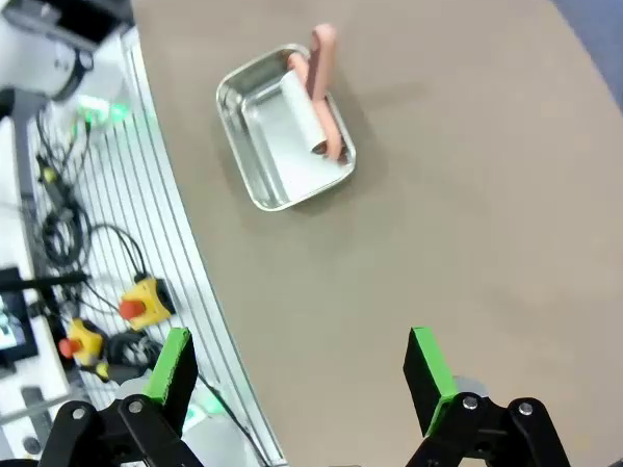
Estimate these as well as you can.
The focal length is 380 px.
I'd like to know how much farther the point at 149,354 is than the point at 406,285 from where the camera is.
Roughly 9.8 inches.

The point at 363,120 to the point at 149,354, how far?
Roughly 23.1 inches.

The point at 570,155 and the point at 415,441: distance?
Roughly 15.9 inches.

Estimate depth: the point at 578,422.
Roughly 14.0 inches.

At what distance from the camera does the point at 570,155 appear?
Roughly 14.7 inches.

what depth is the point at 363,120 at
Roughly 17.6 inches.

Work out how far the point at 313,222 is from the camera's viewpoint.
Roughly 18.1 inches.

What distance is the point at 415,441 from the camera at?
Roughly 16.4 inches.

